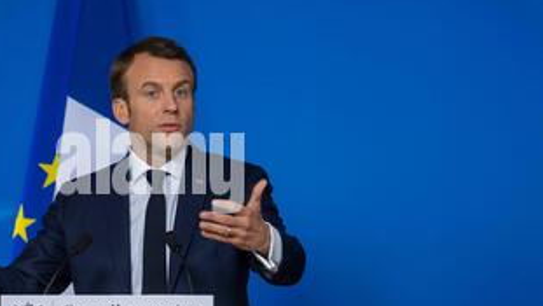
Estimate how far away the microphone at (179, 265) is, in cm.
629.1
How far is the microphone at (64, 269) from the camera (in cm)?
646.1
